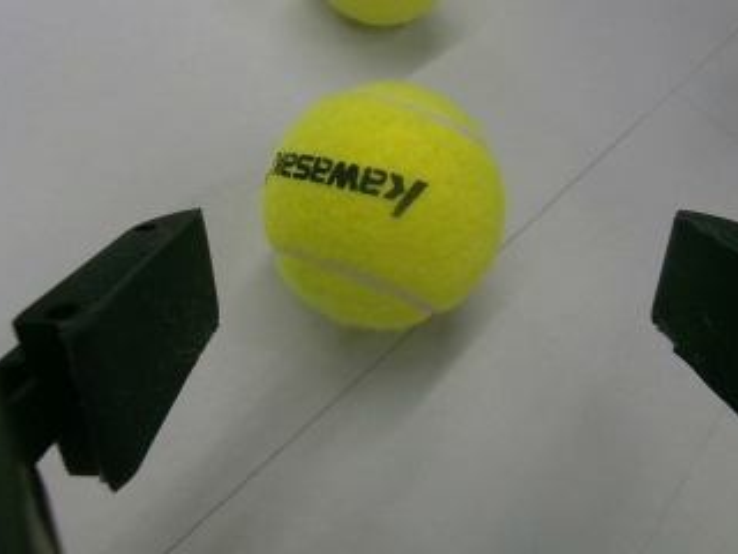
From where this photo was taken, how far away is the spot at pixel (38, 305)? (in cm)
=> Approximately 6.6 cm.
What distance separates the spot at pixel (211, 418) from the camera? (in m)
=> Roughly 0.141 m from the viewpoint.
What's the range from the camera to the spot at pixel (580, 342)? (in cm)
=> The spot at pixel (580, 342) sits about 16.7 cm away.
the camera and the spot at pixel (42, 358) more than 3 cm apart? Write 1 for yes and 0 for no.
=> 1
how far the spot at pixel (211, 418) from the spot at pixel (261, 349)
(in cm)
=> Around 2.4 cm, point to point.
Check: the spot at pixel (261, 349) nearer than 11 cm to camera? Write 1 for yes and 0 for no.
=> 0
